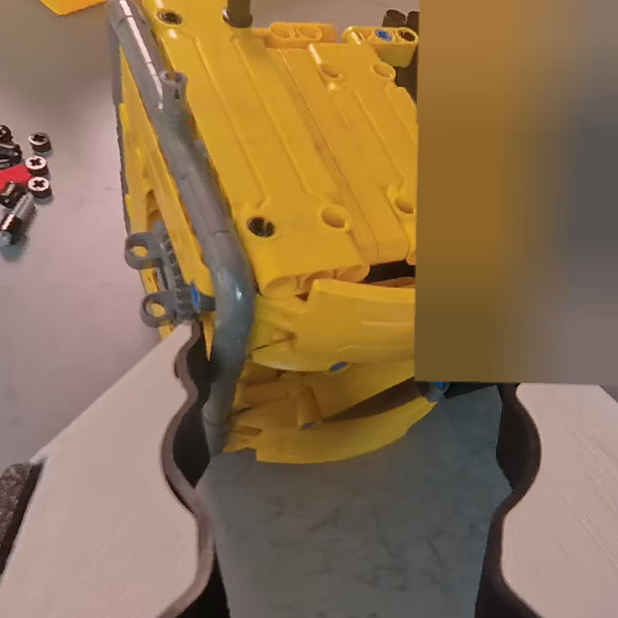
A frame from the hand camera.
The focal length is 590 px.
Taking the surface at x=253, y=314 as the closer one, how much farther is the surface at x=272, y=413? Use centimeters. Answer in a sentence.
The camera's distance to the surface at x=272, y=413 is greater than its distance to the surface at x=253, y=314 by 4.2cm.
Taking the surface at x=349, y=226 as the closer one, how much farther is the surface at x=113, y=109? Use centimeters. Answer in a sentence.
The camera's distance to the surface at x=113, y=109 is greater than its distance to the surface at x=349, y=226 by 15.2cm.
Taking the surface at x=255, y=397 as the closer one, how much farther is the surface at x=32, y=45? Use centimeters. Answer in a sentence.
The camera's distance to the surface at x=32, y=45 is greater than its distance to the surface at x=255, y=397 by 14.4cm.
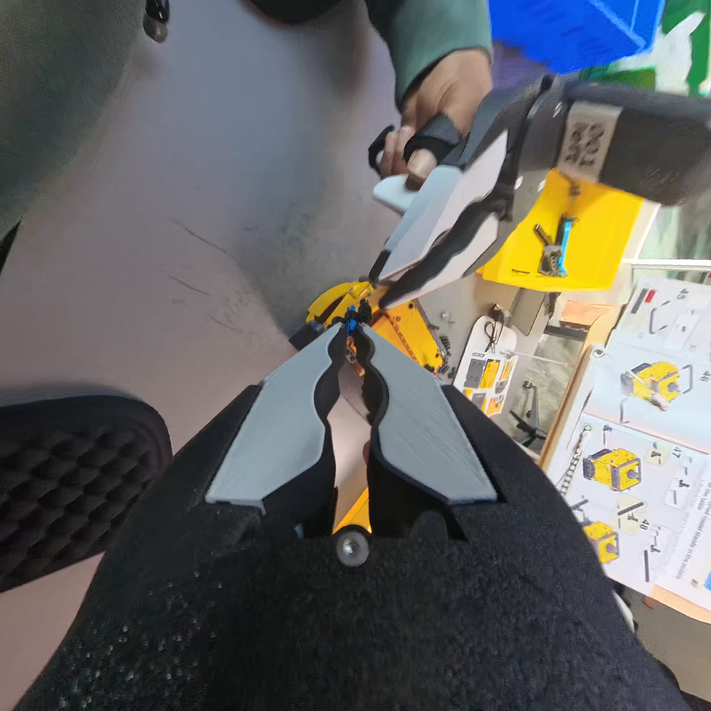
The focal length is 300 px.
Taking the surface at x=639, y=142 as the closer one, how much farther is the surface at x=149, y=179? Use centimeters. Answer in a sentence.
The camera's distance to the surface at x=149, y=179 is greater than its distance to the surface at x=639, y=142 by 4.7cm.
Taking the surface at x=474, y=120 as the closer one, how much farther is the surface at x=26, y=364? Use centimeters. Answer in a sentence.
The camera's distance to the surface at x=26, y=364 is greater than its distance to the surface at x=474, y=120 by 4.3cm.
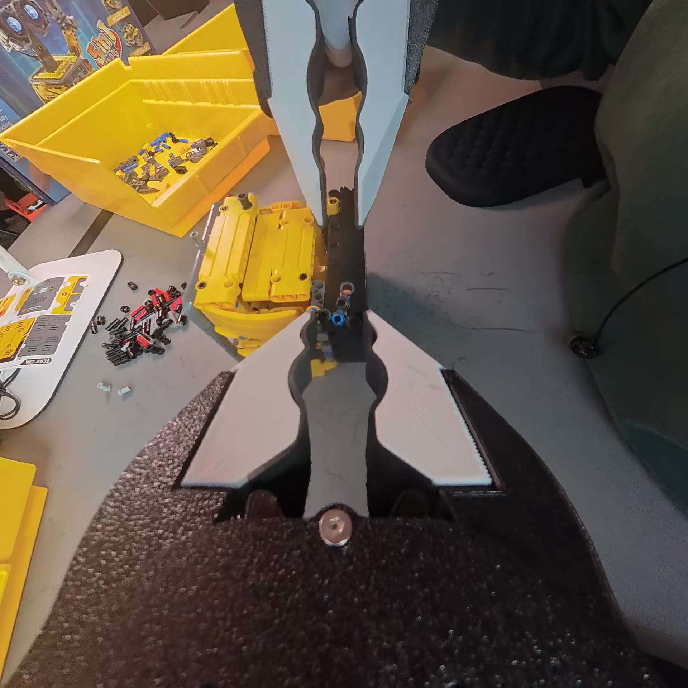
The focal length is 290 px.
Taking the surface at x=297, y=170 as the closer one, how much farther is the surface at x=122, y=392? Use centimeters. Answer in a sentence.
The camera's distance to the surface at x=122, y=392 is greater than its distance to the surface at x=297, y=170 by 9.9cm.
